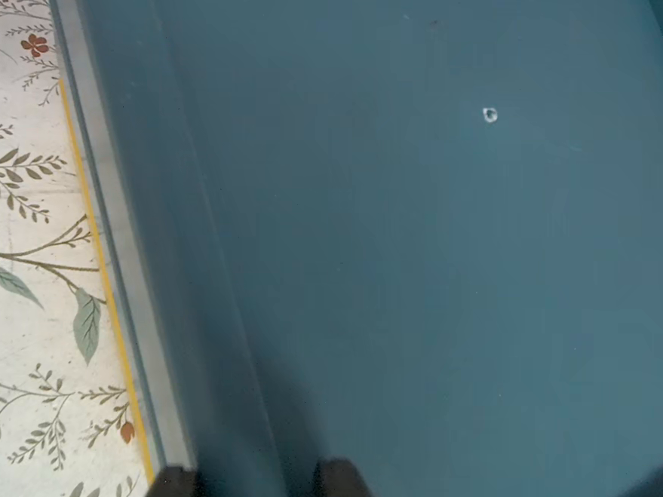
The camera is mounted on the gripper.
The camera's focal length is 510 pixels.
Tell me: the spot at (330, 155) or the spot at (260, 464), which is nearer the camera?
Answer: The spot at (260, 464)
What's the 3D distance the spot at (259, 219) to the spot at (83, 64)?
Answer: 1.9 inches
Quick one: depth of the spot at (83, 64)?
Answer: 3.9 inches
